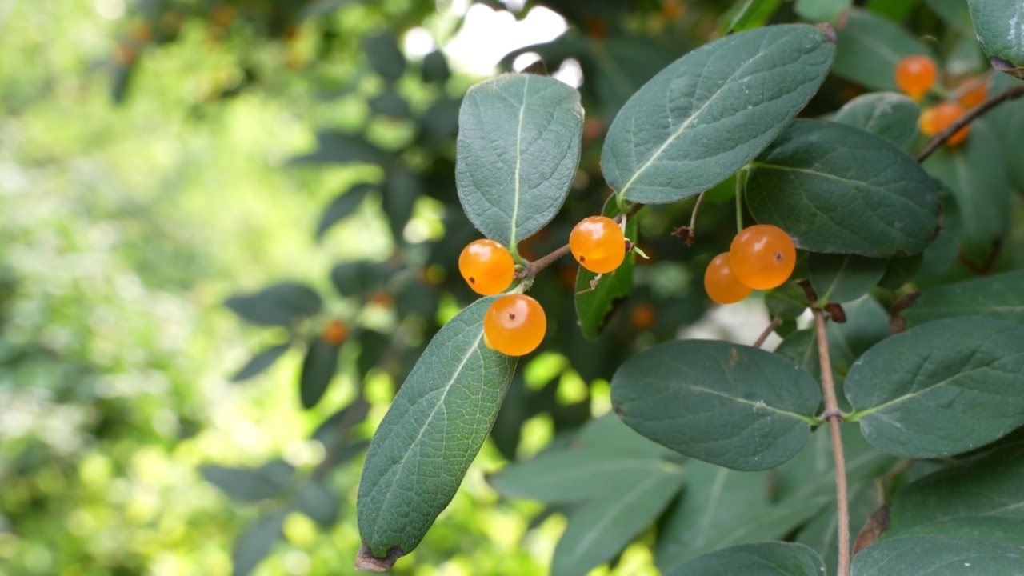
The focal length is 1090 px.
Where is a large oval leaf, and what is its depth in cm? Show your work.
Location: (430, 437)
Edge pixels: (369, 564), (494, 299)
Size in the image = √((494 − 369)² + (564 − 299)²) = 293 px
True size ≈ 3.1 cm
Distance = focal length × true size / size in the image = 1090 × 3.1 / 293 = 11.5 cm
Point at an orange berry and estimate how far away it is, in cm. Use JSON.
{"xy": [514, 325], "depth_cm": 11.5}
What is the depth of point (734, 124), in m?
0.120
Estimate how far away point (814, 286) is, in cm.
13.5
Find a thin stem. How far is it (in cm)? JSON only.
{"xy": [739, 200], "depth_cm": 13.5}
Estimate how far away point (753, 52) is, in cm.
12.2
